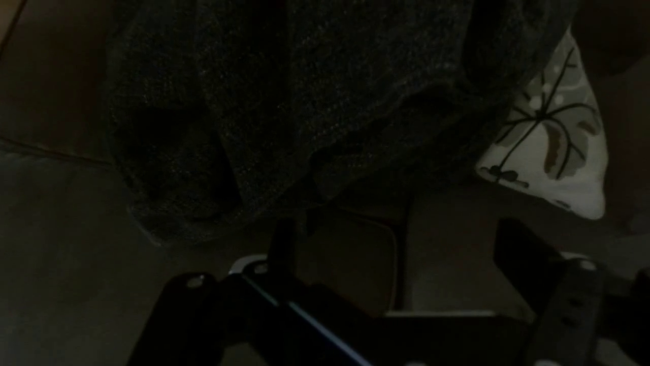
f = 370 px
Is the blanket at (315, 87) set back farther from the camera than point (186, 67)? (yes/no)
no
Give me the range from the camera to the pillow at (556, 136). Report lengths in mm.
288mm, roughly.
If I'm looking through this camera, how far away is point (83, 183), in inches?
Maybe 17in.
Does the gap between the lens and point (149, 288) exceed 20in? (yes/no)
no
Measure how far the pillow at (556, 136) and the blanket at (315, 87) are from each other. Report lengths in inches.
Roughly 8in in a straight line.
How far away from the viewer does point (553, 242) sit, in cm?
It's 35cm away.
